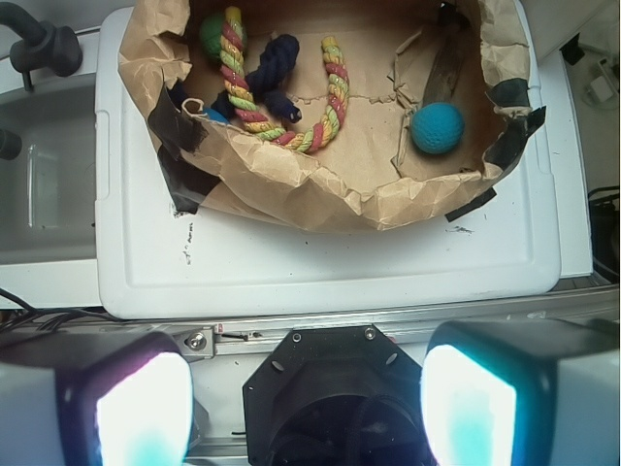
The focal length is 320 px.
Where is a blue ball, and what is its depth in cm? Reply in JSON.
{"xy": [437, 126], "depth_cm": 25.1}
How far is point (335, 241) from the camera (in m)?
0.285
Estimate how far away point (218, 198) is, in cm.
22.4
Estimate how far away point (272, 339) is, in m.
0.282
